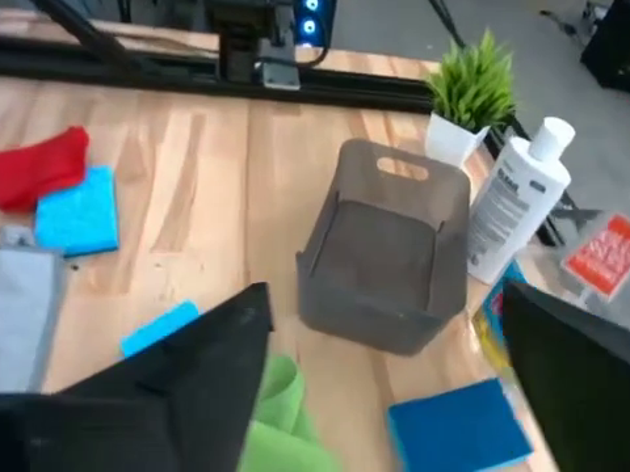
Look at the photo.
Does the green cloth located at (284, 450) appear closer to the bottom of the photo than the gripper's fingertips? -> yes
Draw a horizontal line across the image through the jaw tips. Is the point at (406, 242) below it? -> no
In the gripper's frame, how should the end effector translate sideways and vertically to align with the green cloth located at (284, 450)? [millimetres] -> left by 57 millimetres / down by 178 millimetres
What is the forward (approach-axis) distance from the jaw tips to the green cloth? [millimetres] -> 119 millimetres
